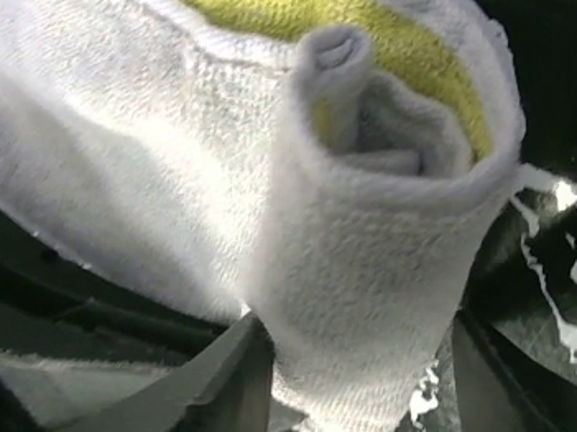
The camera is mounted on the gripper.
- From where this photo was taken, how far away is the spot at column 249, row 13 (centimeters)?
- 13.7 cm
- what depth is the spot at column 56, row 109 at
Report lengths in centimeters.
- 19.0 cm
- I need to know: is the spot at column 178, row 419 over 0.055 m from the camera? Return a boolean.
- true
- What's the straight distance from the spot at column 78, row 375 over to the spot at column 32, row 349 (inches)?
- 0.5 in
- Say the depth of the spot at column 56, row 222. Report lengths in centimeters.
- 22.1 cm
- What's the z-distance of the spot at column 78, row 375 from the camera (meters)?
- 0.177 m
